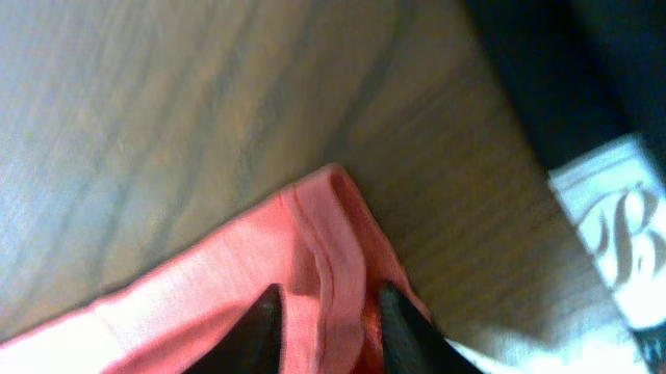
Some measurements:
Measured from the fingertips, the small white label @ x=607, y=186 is 2.8 inches away.
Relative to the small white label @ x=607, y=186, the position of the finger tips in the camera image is lower.
